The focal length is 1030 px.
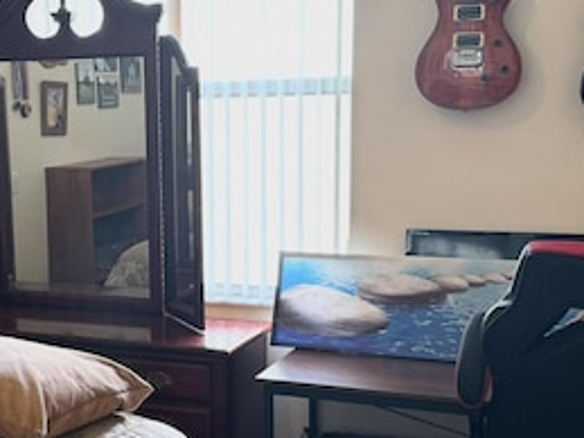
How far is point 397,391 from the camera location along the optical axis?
2755mm

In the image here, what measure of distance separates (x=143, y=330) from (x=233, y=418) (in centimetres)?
40

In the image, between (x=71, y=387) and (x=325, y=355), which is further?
(x=325, y=355)

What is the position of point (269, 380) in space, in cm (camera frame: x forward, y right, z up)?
(286, -6, -45)

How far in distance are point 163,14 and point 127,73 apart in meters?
0.27

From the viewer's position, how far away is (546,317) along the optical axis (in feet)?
7.83

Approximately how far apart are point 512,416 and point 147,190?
1287 mm

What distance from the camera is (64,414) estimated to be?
6.66 ft

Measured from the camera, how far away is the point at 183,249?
126 inches

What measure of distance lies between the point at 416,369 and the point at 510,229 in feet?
1.74

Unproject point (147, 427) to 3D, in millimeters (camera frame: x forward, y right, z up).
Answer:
(2198, -312, -451)

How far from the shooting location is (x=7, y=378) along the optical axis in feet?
6.53

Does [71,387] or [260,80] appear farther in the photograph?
[260,80]

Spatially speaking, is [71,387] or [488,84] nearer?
[71,387]

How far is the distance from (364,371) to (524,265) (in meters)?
0.73

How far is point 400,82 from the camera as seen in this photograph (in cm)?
323

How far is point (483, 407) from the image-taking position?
8.50 feet

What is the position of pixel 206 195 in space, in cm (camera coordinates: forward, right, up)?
(349, -29, 8)

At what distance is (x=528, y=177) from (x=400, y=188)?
378 millimetres

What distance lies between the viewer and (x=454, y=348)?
3.04 meters

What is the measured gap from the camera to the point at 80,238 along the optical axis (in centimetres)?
329
